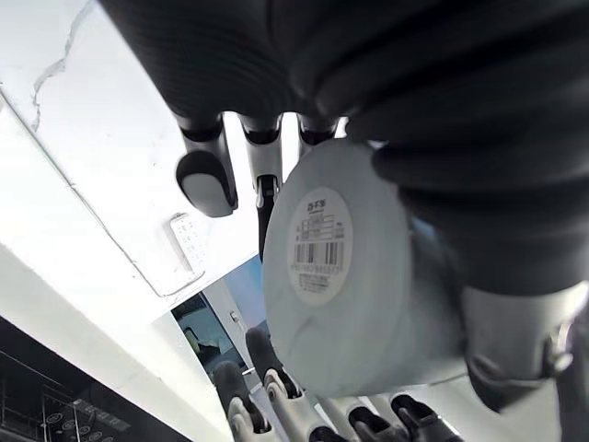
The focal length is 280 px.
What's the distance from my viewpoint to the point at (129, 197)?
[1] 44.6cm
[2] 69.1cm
[2] 69.1cm
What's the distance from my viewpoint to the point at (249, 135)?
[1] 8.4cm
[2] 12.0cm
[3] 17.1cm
[2] 12.0cm
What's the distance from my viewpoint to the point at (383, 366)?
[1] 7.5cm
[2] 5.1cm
[1] 7.5cm
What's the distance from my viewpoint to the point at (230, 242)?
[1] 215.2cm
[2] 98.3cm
[2] 98.3cm
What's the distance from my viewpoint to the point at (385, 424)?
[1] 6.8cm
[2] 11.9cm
[2] 11.9cm
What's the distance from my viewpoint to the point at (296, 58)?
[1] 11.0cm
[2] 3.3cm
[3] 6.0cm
[3] 6.0cm
